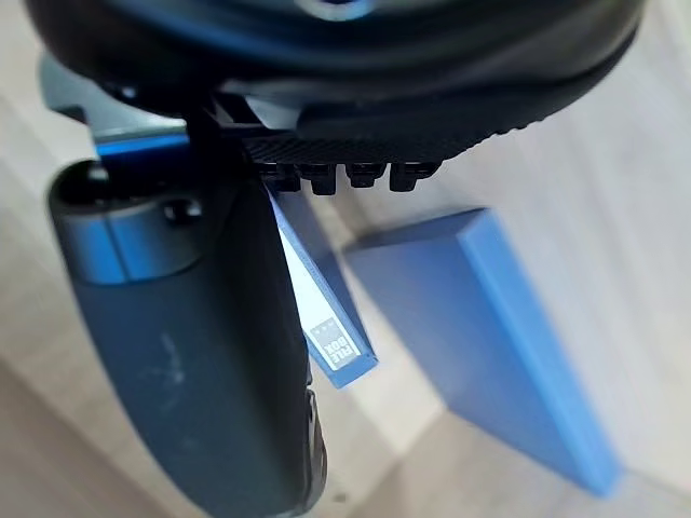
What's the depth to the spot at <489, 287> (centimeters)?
24.2 cm
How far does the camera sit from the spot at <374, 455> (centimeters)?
47.6 cm
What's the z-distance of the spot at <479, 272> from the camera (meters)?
0.239 m
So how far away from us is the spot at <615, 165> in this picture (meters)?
0.162 m
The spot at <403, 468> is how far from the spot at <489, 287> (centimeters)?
36.2 cm
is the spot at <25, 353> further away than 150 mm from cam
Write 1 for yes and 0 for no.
1
